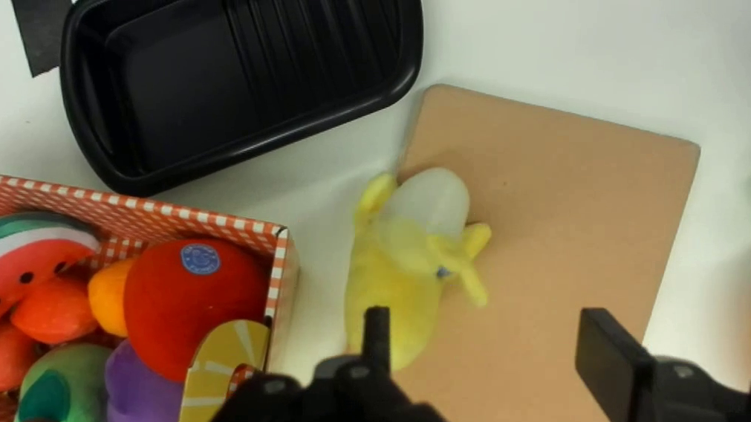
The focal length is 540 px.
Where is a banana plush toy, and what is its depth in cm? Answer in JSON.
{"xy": [417, 247], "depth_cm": 31.1}
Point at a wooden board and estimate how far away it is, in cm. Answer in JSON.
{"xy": [578, 180], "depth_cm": 34.3}
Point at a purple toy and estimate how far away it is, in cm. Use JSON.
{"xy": [145, 395], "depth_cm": 32.1}
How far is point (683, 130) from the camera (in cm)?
34.1
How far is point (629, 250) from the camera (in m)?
0.338
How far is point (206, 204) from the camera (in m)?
0.395
